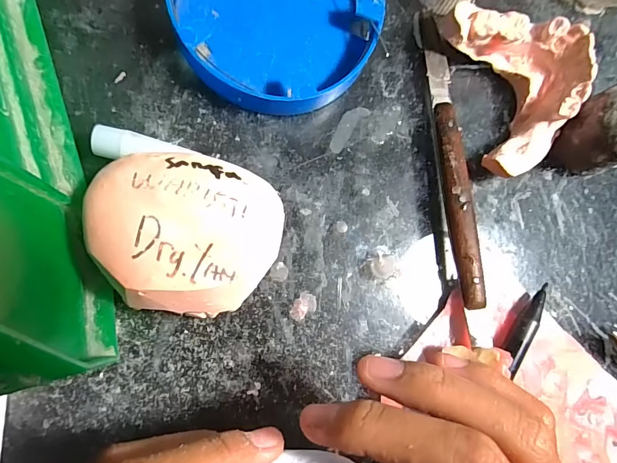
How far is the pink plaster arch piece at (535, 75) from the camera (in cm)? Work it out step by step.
Edges: (516, 11), (516, 177)
Actual span across the view ≈ 6.7 cm
Span in pixels = 177 - 11 = 166 px
Focal length ≈ 390 px
Distance = focal length * actual span / span in pixels = 390 * 6.7 / 166 = 15.7 cm
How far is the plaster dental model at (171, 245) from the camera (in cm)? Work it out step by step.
Edges: (83, 232), (283, 232)
Actual span across the view ≈ 6.9 cm
Span in pixels = 283 - 83 = 200 px
Distance = focal length * actual span / span in pixels = 390 * 6.9 / 200 = 13.5 cm
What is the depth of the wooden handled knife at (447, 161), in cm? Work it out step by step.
Edges: (428, 14), (476, 311)
Actual span across the view ≈ 12.4 cm
Span in pixels = sqrt((476 - 428)^2 + (311 - 14)^2) = 301 px
Distance = focal length * actual span / span in pixels = 390 * 12.4 / 301 = 16.1 cm
